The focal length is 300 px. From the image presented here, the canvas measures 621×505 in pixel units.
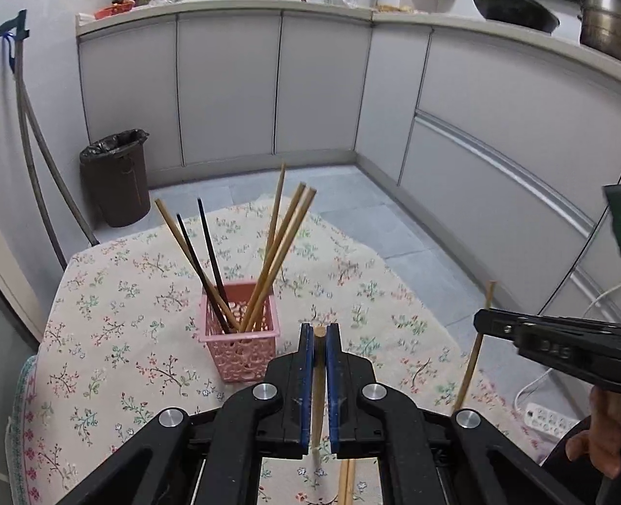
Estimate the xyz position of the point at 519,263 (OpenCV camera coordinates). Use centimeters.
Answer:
(57.5, 2.7, 68.1)

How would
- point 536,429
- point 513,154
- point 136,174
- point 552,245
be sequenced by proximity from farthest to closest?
point 136,174, point 513,154, point 552,245, point 536,429

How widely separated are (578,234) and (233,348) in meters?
0.744

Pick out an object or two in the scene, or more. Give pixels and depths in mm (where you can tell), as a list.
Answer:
- pink lattice basket (240,348): 290 mm
- wooden chopstick (318,399)
- dark bin (118,178): 860 mm

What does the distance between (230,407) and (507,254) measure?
0.875m

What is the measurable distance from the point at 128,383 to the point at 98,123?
1105 mm

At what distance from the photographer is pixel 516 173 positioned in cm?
64.0

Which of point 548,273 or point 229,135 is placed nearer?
point 548,273

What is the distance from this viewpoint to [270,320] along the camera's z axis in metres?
0.305

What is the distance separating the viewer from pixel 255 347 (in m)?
0.290

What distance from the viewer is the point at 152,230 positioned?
0.523m

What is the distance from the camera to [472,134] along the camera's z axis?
75.0cm

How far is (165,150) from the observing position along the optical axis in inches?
43.70

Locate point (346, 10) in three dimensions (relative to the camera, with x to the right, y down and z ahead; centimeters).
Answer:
(13.5, -100.9, 94.6)

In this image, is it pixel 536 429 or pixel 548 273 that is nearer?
pixel 536 429

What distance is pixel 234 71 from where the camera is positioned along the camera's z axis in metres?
1.004

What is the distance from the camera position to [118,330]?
364mm

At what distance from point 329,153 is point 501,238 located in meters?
0.930
